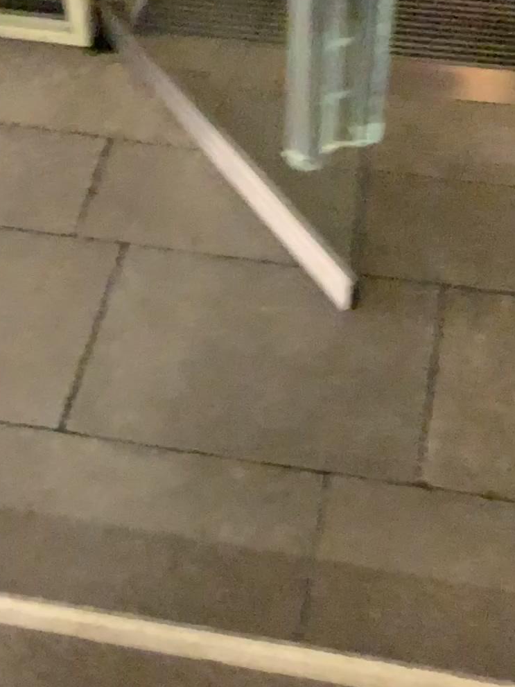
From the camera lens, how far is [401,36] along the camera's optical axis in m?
3.19

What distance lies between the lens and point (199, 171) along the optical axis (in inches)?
112

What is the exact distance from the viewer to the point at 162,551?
7.18ft

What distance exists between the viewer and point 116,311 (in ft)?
8.44

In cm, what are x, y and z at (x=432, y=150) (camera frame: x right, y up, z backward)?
(45, 50, -290)

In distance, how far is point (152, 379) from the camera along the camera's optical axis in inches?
96.5

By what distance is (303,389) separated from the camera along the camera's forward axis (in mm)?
2426

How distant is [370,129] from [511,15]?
944mm

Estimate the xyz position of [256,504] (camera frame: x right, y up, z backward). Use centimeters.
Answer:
(0, -33, -225)

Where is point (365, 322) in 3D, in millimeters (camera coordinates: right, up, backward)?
(247, 48, -2548)

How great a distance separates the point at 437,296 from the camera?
8.54 ft

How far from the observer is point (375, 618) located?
208 centimetres

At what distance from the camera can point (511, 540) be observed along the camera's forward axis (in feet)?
7.18
